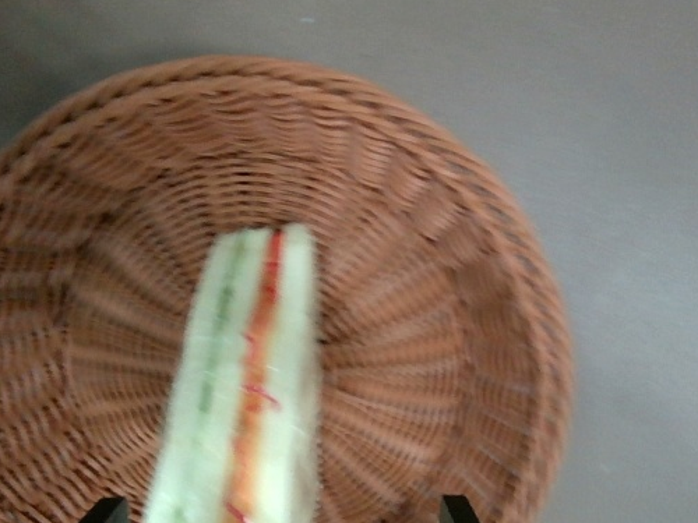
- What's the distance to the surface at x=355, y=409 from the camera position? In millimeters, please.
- I'd say 284 mm.
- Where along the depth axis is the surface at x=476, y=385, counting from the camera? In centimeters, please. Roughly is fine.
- 27 cm or so.
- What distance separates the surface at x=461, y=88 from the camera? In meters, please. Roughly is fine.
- 0.27 m.
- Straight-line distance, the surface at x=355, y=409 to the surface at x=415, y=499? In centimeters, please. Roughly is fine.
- About 6 cm apart.
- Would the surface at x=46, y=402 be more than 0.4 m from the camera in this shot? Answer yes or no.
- no
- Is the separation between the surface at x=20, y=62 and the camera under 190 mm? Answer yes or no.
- no
